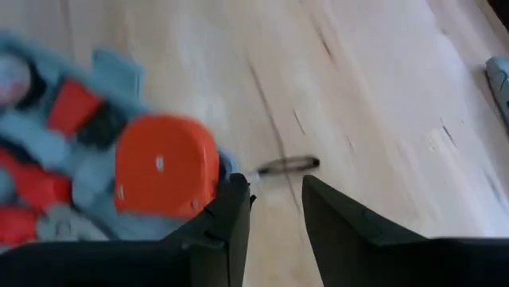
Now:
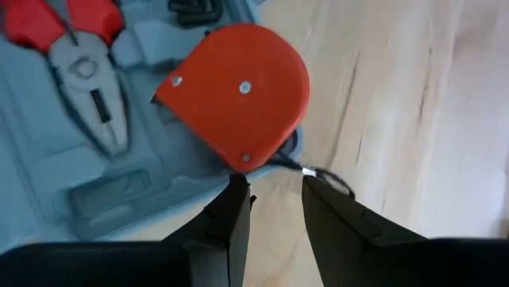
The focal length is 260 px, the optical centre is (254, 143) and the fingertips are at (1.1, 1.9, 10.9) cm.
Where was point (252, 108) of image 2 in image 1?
[171, 171]
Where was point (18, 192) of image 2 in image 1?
out of view
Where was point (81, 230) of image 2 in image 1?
out of view
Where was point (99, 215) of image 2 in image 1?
out of view
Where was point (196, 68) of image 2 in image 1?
[126, 173]
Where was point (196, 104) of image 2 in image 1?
[141, 196]
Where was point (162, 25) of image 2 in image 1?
[93, 157]
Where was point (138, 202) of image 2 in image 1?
out of view
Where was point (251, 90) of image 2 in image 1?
[164, 161]
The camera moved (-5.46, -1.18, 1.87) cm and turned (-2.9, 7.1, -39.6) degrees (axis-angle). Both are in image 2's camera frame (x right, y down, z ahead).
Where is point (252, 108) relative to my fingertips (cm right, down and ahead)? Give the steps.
Same point in image 1: (171, 171)
Lens distortion: small
Corrected for the turn = (171, 171) rotated by (2.9, -7.1, 39.6) degrees = (142, 86)
Parallax in x = 142 - 252 = -110 px
Pixels from centre = 142 - 254 = -112 px
Depth = (focal length * move right - pixels from centre * move ahead) / parallax = (260 * (-5.46) - (-112) * 1.87) / (-110) = (-1419.6 - (-209.44)) / (-110) = -1210.16 / (-110) = 11.0 cm
Right of the camera = (x - centre x) * depth / focal length = (252 - 254) * 11.0 / 260 = -0.1 cm
Down from the camera = (y - centre y) * depth / focal length = (108 - 143) * 11.0 / 260 = -1.5 cm
From the fingertips = (right, down, depth) - fingertips = (-0.1, -1.5, 11.0) - (1.1, 1.9, 10.9) = (-1.2, -3.4, 0.1) cm
Between the fingers? no
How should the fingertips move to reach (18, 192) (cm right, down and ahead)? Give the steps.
Same point in image 1: out of view, so can't triangulate
Estimated depth ≈ 10.3 cm
Right of the camera ≈ -9.5 cm
Down from the camera ≈ 1.9 cm
From the fingertips = (right, down, depth) - fingertips = (-9.5, 1.9, 10.3) - (1.1, 1.9, 10.9) = (-10.6, 0.0, -0.6) cm
Between the fingers? no
